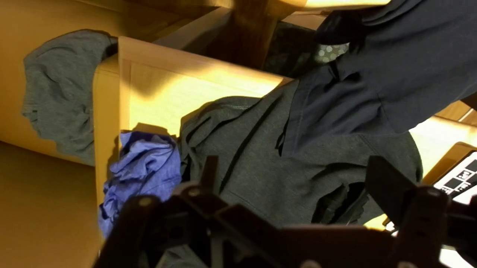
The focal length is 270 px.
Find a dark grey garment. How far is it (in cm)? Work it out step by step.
Position in the image: (62, 89)
Edges: (53, 141), (74, 31)
Span in the image = √((74 - 53)² + (141 - 31)²) = 112 px
Actual span ≈ 29.6 cm
Depth = focal length × actual span / span in the image = 270 × 29.6 / 112 = 71.4 cm
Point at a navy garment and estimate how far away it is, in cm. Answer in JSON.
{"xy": [391, 81], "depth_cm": 29.2}
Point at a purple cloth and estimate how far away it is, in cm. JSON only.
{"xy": [145, 163], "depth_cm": 39.0}
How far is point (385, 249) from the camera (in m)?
0.085
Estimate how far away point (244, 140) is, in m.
0.404
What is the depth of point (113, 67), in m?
0.491
